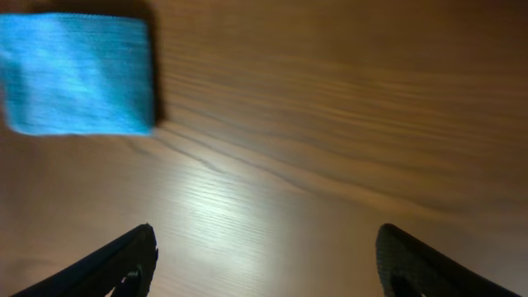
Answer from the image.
Do you know how far the fingertips are from the blue cloth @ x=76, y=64? Round it. Say it as you would aloud.
=> Twenty-five centimetres.
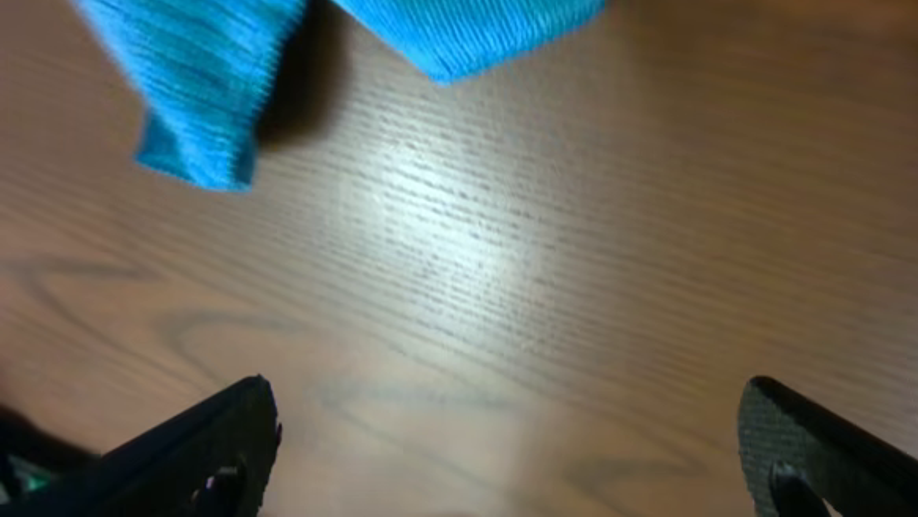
Do you know how far the fingertips are from the blue cloth @ x=194, y=11? Round it. Say it as you would aloud.
=> Fifteen centimetres.
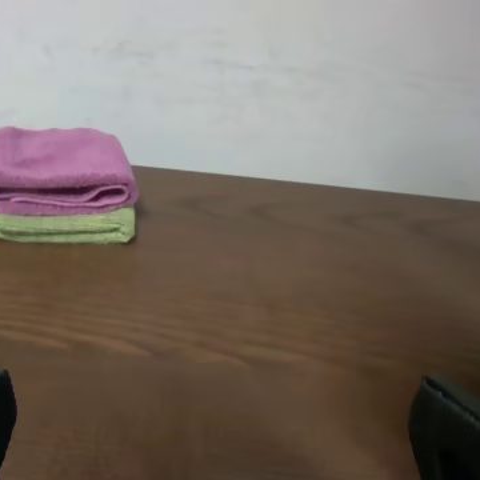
Do you know how far the fingertips are from the purple cloth @ x=51, y=172? Round it. Say it as you would aloud.
=> Thirty-eight centimetres.
